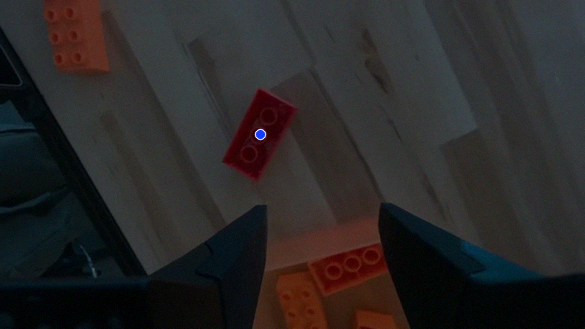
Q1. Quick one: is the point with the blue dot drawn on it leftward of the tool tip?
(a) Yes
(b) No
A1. (a) Yes

